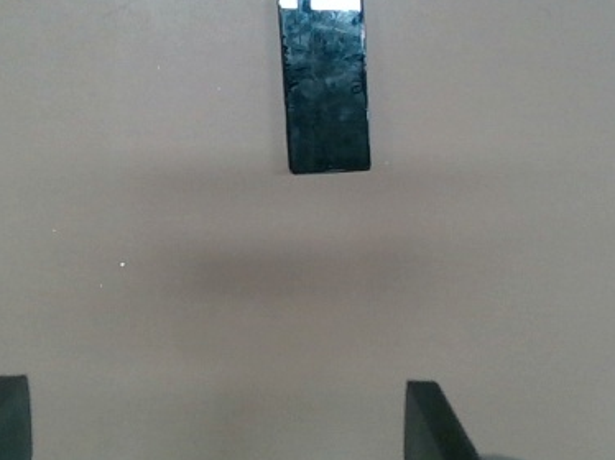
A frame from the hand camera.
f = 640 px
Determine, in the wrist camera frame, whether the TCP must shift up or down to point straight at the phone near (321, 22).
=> up
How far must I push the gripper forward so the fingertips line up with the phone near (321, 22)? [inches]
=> 15.6
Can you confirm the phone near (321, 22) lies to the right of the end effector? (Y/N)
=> Y
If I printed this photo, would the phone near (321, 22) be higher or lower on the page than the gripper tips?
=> higher
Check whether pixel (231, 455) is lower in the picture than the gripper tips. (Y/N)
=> Y
